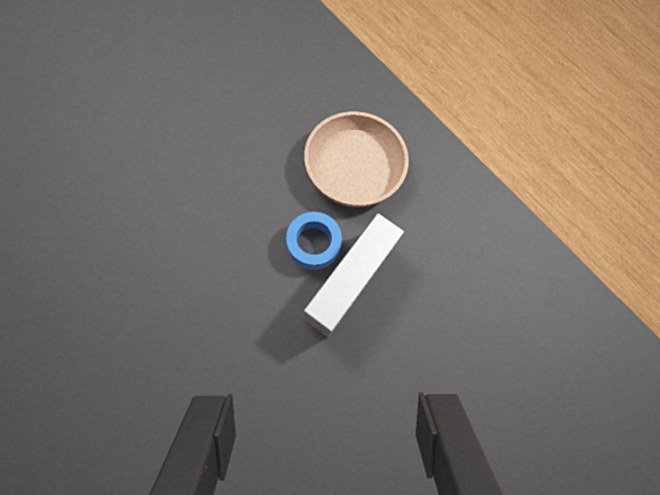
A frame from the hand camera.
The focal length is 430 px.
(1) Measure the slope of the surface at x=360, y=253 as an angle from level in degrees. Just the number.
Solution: 0
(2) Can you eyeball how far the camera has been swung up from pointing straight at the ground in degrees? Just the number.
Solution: 18
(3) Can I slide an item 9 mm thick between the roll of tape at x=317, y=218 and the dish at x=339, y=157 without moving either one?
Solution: Yes.
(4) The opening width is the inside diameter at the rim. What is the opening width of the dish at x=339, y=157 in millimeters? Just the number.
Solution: 93
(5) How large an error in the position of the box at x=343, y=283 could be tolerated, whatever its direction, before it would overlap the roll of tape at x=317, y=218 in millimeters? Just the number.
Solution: 10
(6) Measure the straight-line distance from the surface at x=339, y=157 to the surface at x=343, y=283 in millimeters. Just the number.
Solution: 142
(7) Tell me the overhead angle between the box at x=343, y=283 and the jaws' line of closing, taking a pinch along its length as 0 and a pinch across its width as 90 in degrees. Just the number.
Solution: 53
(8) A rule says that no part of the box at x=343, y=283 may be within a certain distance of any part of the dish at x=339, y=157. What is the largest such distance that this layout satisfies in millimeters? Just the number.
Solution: 19
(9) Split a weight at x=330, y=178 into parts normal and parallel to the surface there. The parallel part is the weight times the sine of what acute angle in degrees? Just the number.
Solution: 0
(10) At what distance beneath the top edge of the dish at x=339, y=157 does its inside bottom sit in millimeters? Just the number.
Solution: 16
